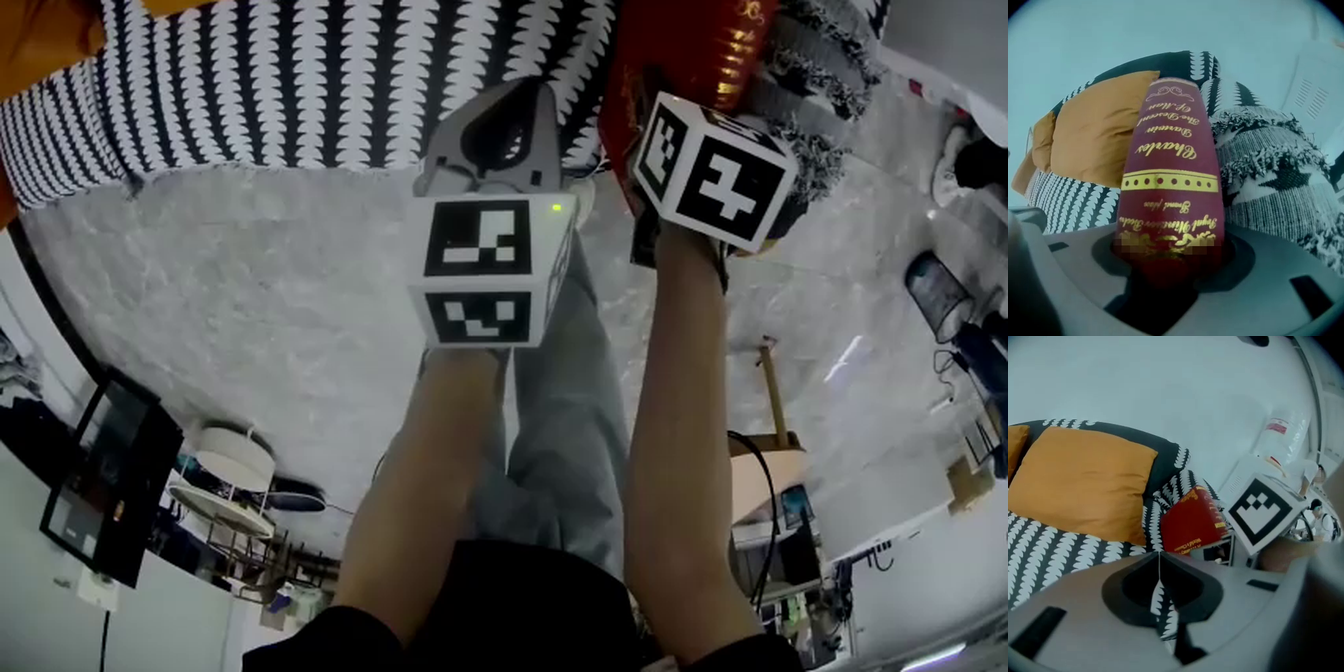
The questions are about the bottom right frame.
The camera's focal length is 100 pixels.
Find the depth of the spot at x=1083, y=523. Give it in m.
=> ~0.162 metres
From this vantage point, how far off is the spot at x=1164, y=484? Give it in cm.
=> ~49.4 centimetres
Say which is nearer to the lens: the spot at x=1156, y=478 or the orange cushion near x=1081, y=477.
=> the orange cushion near x=1081, y=477
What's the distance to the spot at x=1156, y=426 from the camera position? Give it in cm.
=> ~39.7 centimetres
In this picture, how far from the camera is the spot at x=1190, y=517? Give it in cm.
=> ~21.0 centimetres
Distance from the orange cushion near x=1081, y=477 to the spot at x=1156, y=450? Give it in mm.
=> ~318 millimetres
